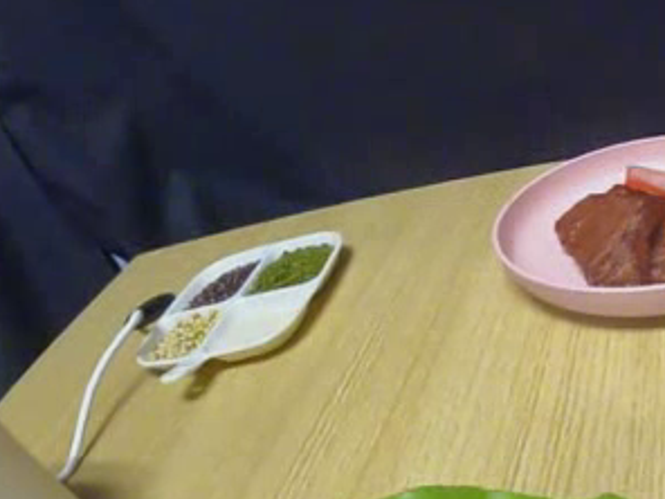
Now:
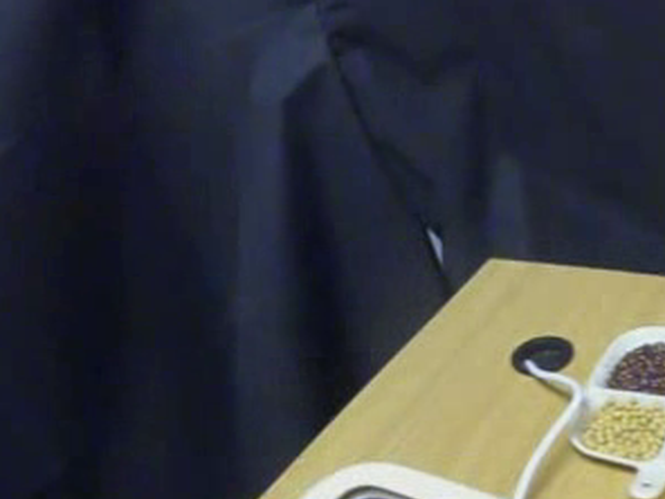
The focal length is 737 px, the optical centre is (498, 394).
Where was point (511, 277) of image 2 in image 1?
[147, 262]
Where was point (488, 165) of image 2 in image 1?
[159, 184]
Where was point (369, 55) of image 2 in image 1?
[28, 107]
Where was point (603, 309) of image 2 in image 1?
[210, 262]
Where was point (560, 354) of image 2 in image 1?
[166, 304]
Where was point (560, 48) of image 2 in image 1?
[160, 53]
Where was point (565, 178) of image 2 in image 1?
[204, 172]
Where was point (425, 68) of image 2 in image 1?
[71, 105]
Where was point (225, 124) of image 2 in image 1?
out of view
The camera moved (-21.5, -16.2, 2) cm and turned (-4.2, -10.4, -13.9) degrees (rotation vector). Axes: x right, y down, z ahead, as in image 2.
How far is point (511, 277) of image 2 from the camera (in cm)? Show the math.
Match in image 1: (147, 262)
Lens distortion: too large to triangulate
Estimated depth ≈ 80.2 cm
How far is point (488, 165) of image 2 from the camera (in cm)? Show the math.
Match in image 1: (159, 184)
Lens distortion: too large to triangulate
Estimated depth ≈ 95.8 cm
